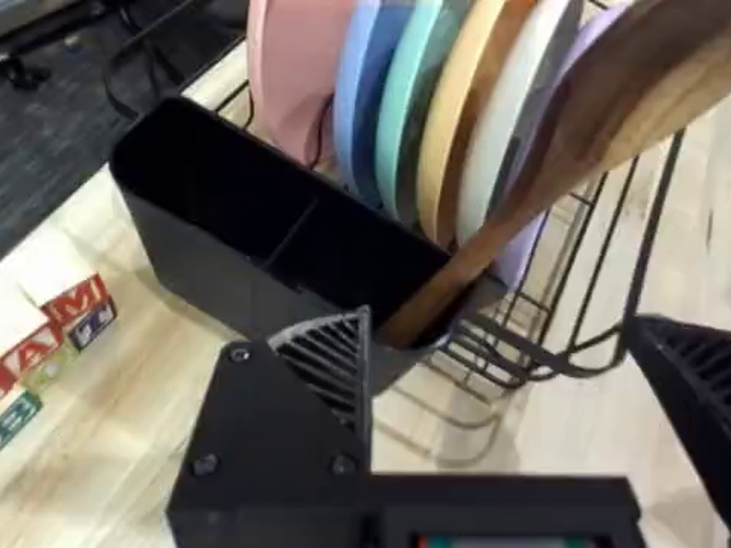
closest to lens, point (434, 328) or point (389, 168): point (434, 328)
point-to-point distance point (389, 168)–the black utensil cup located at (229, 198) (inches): 3.3
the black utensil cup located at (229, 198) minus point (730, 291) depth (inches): -6.4
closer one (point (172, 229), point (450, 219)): point (172, 229)
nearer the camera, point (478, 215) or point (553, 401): point (478, 215)
